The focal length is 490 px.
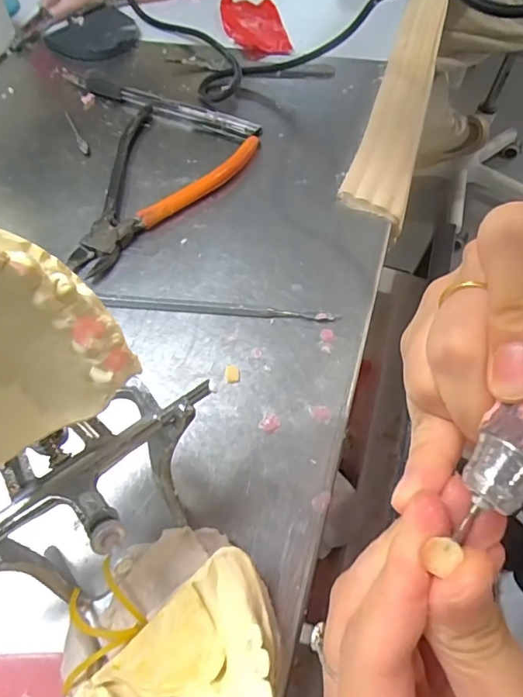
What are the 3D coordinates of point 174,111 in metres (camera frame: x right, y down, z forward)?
(-0.063, -0.171, 0.343)

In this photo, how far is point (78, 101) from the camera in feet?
1.140

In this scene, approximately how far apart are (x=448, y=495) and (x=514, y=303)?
0.054m

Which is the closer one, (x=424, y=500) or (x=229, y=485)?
(x=424, y=500)

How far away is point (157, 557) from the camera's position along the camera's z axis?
19.9cm

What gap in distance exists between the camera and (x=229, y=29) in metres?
0.405

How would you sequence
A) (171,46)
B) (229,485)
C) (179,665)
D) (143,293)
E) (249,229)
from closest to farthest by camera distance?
(179,665) → (229,485) → (143,293) → (249,229) → (171,46)

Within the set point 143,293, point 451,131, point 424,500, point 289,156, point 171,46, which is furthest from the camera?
point 451,131

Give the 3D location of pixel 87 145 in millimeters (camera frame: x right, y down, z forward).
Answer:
(-118, -137, 323)

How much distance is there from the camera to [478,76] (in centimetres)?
107.8

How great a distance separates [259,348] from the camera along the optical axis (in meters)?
0.262

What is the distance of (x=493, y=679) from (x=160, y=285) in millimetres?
221

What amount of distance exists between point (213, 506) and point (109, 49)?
35.4 centimetres

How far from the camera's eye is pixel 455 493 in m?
0.138

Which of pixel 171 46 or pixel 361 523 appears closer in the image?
pixel 361 523

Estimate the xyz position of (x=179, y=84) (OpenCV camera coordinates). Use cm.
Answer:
(-6.2, -20.2, 36.3)

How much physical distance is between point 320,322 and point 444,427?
5.05 inches

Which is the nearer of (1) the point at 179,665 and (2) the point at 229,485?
(1) the point at 179,665

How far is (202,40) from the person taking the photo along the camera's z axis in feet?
1.260

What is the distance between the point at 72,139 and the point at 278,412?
0.240 m

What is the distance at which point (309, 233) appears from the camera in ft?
1.004

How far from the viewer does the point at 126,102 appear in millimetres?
348

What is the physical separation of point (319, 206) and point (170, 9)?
0.820 ft
